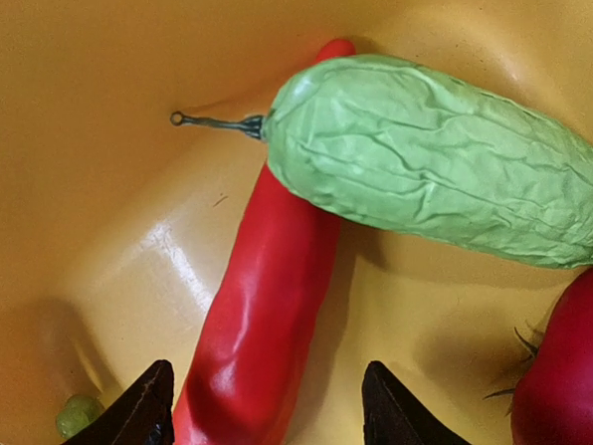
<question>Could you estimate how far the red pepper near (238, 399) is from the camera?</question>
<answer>8.9 cm</answer>
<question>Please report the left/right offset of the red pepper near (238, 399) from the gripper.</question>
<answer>0.9 cm left</answer>
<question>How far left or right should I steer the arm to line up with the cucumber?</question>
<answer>2.2 cm right</answer>
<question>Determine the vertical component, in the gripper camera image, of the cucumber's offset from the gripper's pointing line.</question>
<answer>7.2 cm up</answer>
